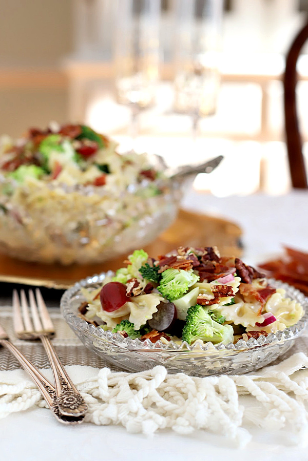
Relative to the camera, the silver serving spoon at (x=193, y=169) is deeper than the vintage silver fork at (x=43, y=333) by 143 mm.
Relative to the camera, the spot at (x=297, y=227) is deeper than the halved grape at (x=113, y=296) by 455 mm.
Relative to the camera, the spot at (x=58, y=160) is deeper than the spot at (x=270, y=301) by 193 mm.
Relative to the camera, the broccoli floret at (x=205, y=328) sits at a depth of 531 mm.
